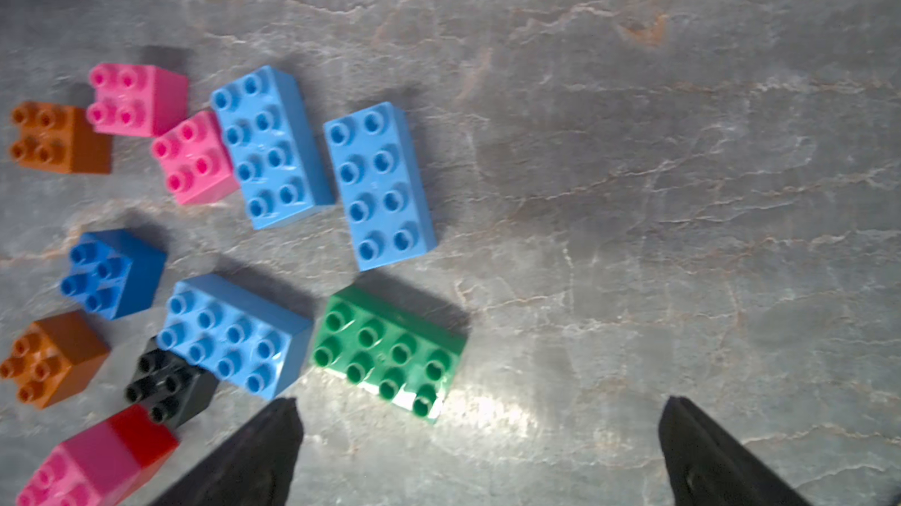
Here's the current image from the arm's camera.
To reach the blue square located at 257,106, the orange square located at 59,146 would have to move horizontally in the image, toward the right.
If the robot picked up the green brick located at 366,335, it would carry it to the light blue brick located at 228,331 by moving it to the left in the frame.
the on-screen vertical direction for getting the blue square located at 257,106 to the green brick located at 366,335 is down
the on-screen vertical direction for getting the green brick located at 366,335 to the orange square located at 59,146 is up
